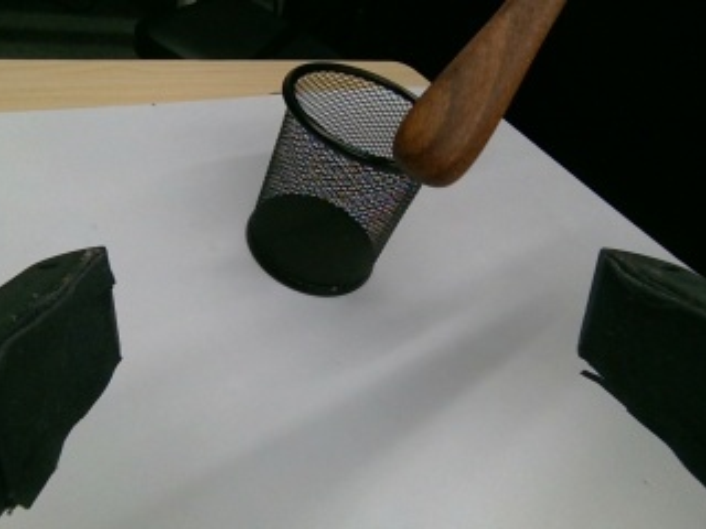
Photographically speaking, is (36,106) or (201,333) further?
(36,106)

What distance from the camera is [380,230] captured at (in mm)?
252

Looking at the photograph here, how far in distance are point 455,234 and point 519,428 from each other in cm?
15.5

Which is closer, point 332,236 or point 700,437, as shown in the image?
point 700,437

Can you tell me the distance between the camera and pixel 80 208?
25.4 centimetres

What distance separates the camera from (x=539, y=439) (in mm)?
270

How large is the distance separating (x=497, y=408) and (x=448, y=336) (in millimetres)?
49

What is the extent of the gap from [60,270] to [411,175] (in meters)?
0.126

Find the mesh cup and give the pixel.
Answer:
[325, 188]

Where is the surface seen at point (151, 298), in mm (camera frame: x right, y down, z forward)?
(-101, 17, 234)

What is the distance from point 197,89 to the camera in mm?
415

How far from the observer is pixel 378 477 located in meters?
0.218

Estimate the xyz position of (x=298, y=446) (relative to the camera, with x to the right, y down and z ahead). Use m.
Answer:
(-0.024, 0.082, 0.213)

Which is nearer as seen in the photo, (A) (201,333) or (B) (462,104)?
(B) (462,104)

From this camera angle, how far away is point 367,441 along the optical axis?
22.8 cm

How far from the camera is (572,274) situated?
39.9 centimetres

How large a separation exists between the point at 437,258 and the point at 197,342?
7.24 inches

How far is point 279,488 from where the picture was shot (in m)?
0.197
